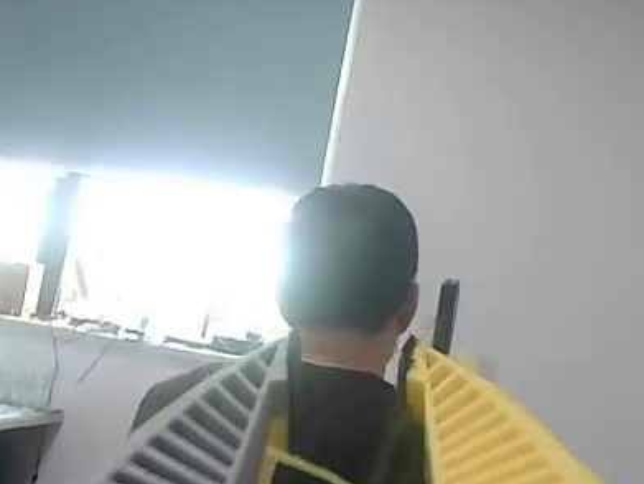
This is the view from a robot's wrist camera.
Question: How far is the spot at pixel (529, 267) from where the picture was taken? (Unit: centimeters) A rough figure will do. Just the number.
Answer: 178

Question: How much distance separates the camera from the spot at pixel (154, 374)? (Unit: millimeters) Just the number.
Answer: 2112

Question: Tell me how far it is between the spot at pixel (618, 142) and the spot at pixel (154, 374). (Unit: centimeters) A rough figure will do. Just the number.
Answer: 137

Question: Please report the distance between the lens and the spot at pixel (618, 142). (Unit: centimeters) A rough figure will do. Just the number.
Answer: 178

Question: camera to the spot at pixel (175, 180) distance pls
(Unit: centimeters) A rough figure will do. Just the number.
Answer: 213

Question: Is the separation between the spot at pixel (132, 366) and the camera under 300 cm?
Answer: yes

